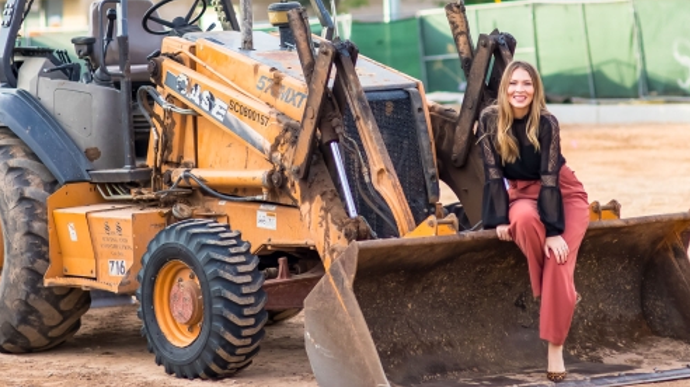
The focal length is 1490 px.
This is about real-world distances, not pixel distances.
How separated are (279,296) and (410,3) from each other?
44586 mm

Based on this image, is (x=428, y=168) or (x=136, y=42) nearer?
(x=428, y=168)

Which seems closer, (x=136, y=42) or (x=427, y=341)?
(x=427, y=341)

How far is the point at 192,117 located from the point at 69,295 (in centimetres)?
144

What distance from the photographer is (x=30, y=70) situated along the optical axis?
9951 millimetres

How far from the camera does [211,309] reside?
7.96m

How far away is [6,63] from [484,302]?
151 inches

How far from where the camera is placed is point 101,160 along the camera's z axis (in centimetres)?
949

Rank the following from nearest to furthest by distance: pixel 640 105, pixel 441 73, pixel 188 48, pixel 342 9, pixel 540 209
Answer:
pixel 540 209 → pixel 188 48 → pixel 640 105 → pixel 441 73 → pixel 342 9

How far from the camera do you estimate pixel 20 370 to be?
8.97 m

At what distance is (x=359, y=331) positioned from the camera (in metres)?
7.23

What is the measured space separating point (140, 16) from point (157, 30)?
0.20 m

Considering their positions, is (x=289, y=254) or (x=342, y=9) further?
(x=342, y=9)

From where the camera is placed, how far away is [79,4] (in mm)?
46185

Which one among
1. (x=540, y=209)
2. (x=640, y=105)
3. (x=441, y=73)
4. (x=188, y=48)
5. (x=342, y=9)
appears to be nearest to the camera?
(x=540, y=209)

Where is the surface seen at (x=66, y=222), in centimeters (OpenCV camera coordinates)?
(-172, 18, 924)

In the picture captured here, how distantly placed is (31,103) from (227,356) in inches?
103

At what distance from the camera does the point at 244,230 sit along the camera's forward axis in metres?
8.58

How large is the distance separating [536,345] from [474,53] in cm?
174

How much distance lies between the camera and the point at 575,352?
8154 mm

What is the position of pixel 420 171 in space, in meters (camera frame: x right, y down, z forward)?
(0.43, -0.12, 8.50)

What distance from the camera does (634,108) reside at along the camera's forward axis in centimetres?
2703

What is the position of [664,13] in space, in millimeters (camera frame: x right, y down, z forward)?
(5953, -3363, 27724)
